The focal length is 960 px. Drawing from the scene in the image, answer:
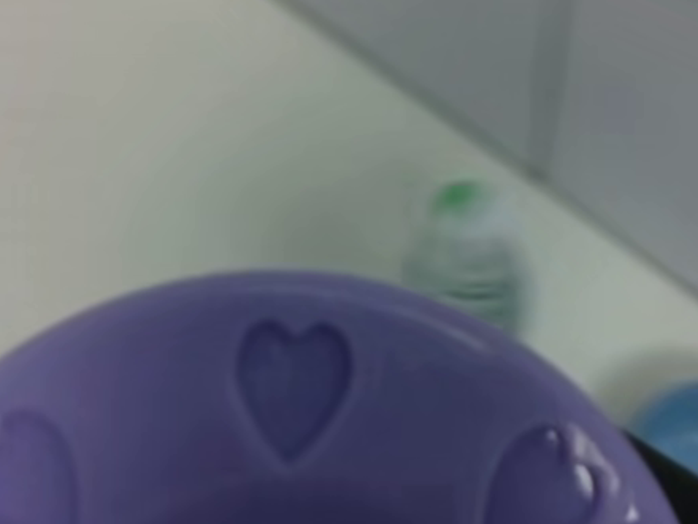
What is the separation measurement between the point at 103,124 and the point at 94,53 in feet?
0.217

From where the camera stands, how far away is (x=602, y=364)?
1.836ft

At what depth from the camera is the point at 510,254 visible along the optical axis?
592mm

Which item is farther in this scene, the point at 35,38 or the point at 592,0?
the point at 35,38

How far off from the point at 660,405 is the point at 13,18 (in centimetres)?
52.7

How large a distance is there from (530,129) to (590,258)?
0.291 feet

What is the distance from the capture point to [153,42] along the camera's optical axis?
27.86 inches

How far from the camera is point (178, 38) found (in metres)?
0.708

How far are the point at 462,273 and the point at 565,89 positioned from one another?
0.402 ft

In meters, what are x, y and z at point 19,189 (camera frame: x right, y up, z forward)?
(-0.213, 0.047, 0.645)

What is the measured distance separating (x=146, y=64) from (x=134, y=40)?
2.5 cm

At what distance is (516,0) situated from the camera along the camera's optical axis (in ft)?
1.687

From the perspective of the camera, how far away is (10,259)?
61.8cm

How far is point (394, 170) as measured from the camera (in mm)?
640

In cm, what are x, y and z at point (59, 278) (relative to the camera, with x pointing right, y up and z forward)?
(-17.7, -1.0, 60.8)

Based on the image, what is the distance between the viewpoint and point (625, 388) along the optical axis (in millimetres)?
551

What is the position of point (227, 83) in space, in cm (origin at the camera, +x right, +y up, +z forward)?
(-8.5, 12.5, 68.5)

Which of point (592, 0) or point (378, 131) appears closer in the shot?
point (592, 0)

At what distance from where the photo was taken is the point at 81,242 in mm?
622

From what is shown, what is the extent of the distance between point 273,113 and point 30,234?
0.176 meters
